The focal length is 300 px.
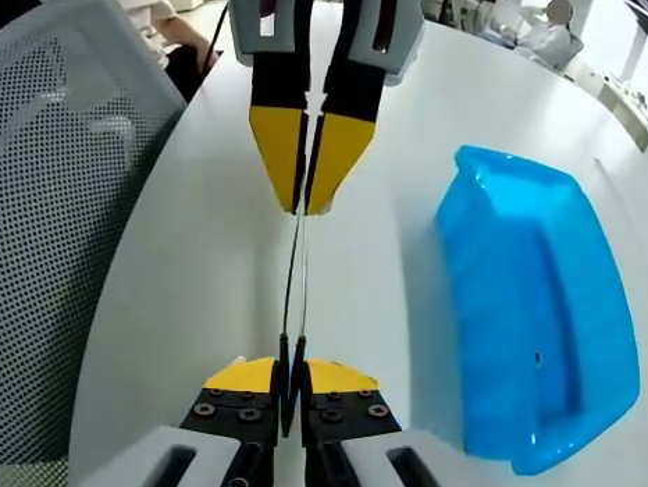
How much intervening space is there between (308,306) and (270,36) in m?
0.12

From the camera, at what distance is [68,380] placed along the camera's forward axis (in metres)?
0.12

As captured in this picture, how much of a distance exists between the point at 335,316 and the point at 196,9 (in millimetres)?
4343

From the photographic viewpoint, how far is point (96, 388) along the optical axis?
102mm

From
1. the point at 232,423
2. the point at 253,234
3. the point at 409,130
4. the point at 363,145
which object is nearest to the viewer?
the point at 232,423

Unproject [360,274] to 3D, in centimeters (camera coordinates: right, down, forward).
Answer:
(2.0, 1.7, 15.9)

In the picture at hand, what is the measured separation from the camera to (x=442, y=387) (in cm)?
12.9

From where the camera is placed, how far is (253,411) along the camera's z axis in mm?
68

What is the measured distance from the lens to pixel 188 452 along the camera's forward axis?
50mm

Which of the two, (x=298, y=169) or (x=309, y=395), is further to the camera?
(x=298, y=169)

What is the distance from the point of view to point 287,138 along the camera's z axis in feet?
0.35

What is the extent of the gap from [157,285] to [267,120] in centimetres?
10.4

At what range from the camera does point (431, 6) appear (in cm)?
163.6

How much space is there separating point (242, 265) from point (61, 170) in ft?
0.46

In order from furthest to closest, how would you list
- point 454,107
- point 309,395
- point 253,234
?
point 454,107
point 253,234
point 309,395

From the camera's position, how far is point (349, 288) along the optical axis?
0.15 metres

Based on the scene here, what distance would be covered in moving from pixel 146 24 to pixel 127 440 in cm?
89.1

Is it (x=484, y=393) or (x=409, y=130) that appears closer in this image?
(x=484, y=393)

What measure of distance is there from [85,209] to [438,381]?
9.43 inches

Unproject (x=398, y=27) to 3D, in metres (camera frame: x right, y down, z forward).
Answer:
(0.031, -0.081, 0.087)

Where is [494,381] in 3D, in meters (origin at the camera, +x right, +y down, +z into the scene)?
(0.077, 0.062, 0.104)

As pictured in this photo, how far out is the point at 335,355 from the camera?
13.4cm

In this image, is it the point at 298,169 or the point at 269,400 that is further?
the point at 298,169
